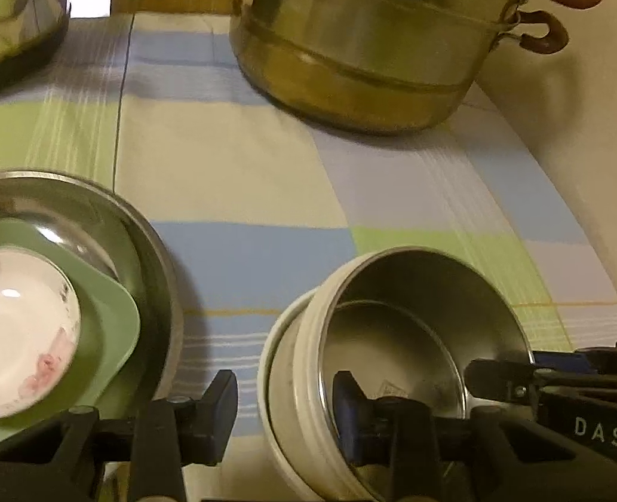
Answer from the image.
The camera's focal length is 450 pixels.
- Could you check if the spot at (411, 40) is closer to the camera than 0.6 m?
- yes
- What is the distance between the camera and the spot at (300, 50)?
- Around 0.336 m.
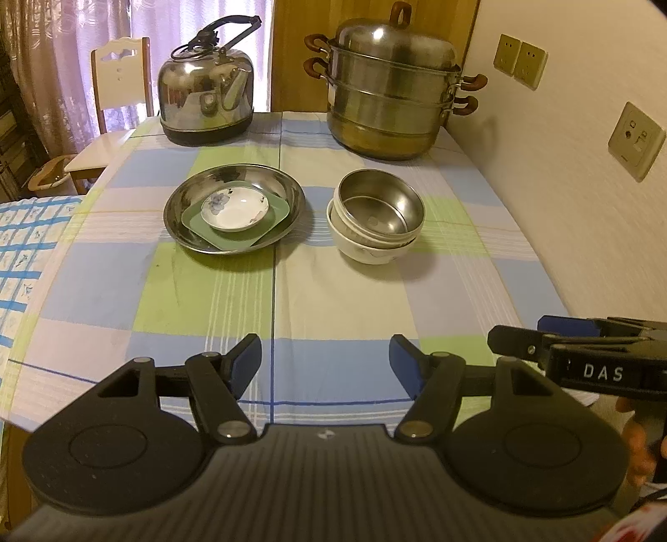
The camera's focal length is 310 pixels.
- Could you check if the spot at (299, 53) is closer to the camera than 0.34 m?
- no
- What is the distance between the camera and the spot at (481, 309)?
- Around 0.387 m.
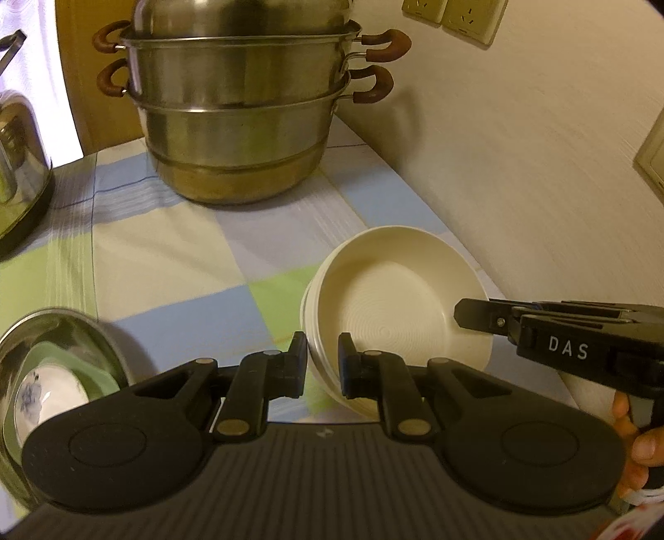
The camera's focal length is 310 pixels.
- Could you check if the spot at (125, 264) is closer to the camera than 0.74 m?
- yes
- What is the distance between the camera and the spot at (147, 50)?
- Around 0.204 m.
